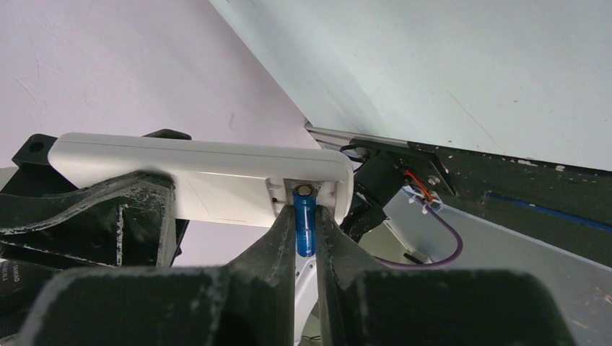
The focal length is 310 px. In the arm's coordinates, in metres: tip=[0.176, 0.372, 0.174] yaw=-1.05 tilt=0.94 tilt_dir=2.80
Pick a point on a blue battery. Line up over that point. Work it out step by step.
Blue battery: at (304, 192)
Spot straight below the gripper: (519, 7)
Error right in the picture ≈ -0.006 m
Error up in the picture ≈ 0.023 m (measured in the arm's xy plane; from this camera angle, the point appears below the landing spot)
Picture right, in the arm's axes = (cos(yaw), sin(yaw)) = (cos(-1.05), sin(-1.05)) = (0.498, -0.867)
Picture up, in the arm's axes = (-sin(yaw), cos(yaw)) = (0.867, 0.498)
Move = error right * picture right + error up * picture up = -0.006 * (0.498, -0.867) + 0.023 * (0.867, 0.498) = (0.017, 0.017) m
New position = tip + move = (0.176, 0.372) + (0.017, 0.017) = (0.193, 0.389) m
Length of the move = sqrt(0.017^2 + 0.017^2) = 0.024 m
Lined up already (within 0.02 m)? 0.024 >= 0.02, so no
